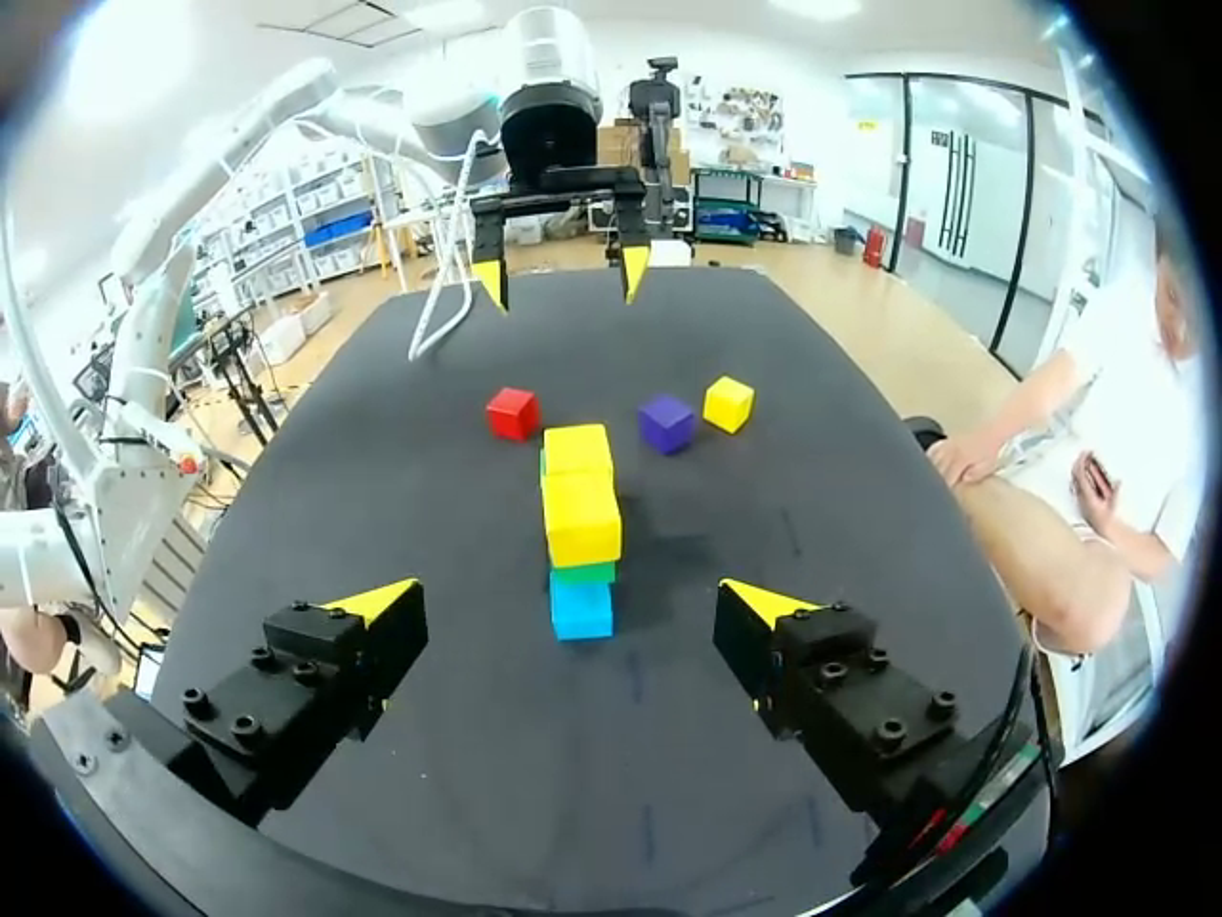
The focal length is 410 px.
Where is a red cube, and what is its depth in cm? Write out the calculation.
Pixel: (516, 409)
Edge pixels: (487, 414), (539, 414)
Size in pixels = 539 - 487 = 52 px
Actual size: about 4.2 cm
Distance from the camera = focal length * actual size / size in pixels = 410 * 4.2 / 52 = 33.1 cm
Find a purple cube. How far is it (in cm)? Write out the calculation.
Pixel: (669, 421)
Edge pixels: (653, 399), (683, 448)
Size in pixels = sqrt((683 - 653)^2 + (448 - 399)^2) = 57 px
Actual size: about 4.5 cm
Distance from the camera = focal length * actual size / size in pixels = 410 * 4.5 / 57 = 32.4 cm
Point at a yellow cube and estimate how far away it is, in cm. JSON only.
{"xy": [728, 400], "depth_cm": 30.9}
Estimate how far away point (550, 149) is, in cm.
23.6
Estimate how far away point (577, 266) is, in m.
2.984
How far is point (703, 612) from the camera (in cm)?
21.0
